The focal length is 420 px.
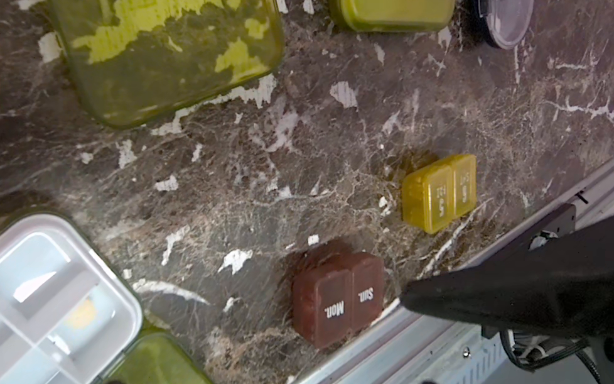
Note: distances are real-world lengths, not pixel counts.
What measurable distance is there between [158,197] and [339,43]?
0.132 metres

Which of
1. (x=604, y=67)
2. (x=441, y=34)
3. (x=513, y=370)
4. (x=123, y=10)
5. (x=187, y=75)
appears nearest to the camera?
(x=123, y=10)

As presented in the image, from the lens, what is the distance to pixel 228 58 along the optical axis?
0.644 ft

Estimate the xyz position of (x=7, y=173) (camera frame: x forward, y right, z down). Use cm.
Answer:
(14.6, -11.0, -0.6)

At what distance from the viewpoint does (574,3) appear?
44.9 cm

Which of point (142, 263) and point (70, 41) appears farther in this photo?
point (142, 263)

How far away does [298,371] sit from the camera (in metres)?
0.271

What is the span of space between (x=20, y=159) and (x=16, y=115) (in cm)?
1.5

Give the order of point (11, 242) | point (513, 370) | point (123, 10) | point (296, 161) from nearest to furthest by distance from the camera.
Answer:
point (11, 242) → point (123, 10) → point (296, 161) → point (513, 370)

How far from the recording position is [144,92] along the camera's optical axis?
6.78 inches

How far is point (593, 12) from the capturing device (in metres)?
0.487

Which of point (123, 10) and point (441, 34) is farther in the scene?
point (441, 34)

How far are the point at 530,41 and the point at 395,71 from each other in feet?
0.645

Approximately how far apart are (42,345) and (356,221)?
0.614ft

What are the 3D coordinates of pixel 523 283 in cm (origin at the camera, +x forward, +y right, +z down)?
(13.2, 6.3, 2.5)

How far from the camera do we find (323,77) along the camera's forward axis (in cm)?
24.0

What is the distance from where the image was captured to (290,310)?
257 millimetres

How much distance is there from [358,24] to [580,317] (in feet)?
0.521

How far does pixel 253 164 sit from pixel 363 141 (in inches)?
3.34

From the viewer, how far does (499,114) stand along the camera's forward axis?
38.4cm

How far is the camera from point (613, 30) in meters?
0.536

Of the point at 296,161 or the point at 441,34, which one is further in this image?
the point at 441,34

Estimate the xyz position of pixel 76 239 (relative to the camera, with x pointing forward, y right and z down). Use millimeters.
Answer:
(154, -88, 17)
